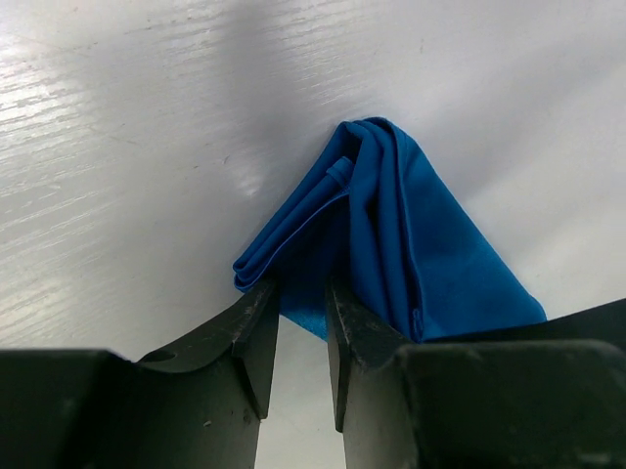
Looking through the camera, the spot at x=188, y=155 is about 12.6 centimetres away.
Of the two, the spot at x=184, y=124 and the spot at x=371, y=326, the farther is the spot at x=184, y=124.
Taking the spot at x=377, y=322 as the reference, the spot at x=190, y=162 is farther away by 3.3 centimetres.
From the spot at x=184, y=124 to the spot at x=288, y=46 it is 4.3 centimetres.
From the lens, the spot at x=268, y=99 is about 13.0 centimetres away.
